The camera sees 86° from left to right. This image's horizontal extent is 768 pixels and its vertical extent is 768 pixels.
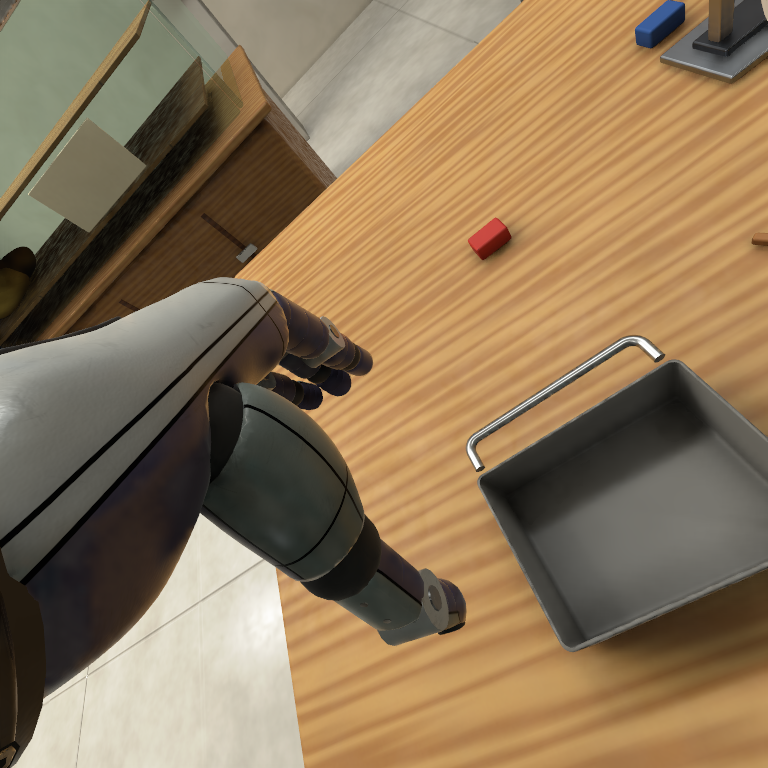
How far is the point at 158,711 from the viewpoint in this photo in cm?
175.7

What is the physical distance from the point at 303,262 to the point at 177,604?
1886 millimetres

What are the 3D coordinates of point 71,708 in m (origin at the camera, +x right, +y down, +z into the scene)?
(-1.598, 1.660, 2.096)

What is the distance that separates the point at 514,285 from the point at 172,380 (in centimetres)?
54.8

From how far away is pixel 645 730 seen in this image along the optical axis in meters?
0.32

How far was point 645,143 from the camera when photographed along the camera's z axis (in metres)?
0.53

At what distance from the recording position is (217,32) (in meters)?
2.73

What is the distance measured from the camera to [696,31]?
1.791 ft

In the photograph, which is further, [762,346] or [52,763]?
[52,763]

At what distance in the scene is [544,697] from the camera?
360 mm

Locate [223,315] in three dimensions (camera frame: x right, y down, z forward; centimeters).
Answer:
(-3.7, -1.6, 9.5)

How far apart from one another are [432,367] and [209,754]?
1844 millimetres

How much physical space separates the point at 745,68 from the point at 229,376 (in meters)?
0.71

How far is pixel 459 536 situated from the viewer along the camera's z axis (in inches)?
18.09

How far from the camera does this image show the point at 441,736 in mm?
391

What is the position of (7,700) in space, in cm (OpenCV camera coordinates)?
(-3.7, 3.1, 4.1)

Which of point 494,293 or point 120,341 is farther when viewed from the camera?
point 494,293

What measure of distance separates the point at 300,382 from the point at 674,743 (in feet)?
1.27

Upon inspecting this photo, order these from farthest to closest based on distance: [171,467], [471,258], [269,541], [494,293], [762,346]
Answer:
[471,258] → [494,293] → [762,346] → [269,541] → [171,467]

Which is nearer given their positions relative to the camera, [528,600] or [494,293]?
[528,600]

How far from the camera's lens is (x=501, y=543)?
43.1 centimetres

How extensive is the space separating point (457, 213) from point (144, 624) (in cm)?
240.4

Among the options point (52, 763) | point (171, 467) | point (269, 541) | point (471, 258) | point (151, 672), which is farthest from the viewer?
point (52, 763)
